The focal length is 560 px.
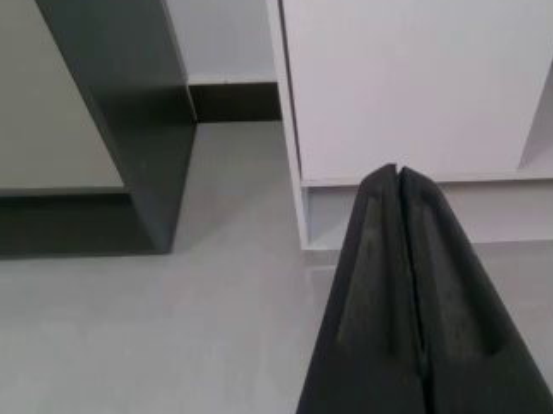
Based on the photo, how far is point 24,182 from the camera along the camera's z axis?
27.78 inches

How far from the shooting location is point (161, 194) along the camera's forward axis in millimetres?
799

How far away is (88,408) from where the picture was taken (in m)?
0.70

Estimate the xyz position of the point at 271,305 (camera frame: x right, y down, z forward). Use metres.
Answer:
(-0.005, 0.131, 0.750)

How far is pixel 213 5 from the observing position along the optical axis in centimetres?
83.4

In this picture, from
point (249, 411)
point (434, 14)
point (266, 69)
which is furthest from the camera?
point (266, 69)

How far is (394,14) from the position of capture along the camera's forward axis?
1.651 ft

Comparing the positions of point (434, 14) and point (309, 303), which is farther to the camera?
point (309, 303)

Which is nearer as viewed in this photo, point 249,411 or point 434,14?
point 434,14

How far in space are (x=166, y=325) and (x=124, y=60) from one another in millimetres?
336

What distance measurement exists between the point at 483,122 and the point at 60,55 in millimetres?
436

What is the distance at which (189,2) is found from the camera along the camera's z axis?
83.3 cm

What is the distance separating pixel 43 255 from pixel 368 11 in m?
0.58

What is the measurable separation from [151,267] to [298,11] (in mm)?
447

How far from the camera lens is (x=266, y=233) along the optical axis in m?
0.83

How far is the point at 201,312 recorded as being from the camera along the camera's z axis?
0.76 metres

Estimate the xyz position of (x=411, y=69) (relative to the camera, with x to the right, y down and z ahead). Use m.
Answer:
(0.136, -0.138, 0.547)

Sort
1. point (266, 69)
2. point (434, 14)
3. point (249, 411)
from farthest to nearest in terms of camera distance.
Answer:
point (266, 69) → point (249, 411) → point (434, 14)

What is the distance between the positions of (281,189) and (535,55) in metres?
0.45

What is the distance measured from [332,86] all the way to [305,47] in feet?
0.18

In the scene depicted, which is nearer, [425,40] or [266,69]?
[425,40]

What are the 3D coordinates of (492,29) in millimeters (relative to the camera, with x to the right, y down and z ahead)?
(204, -168, 507)

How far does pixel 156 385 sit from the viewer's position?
0.70 meters
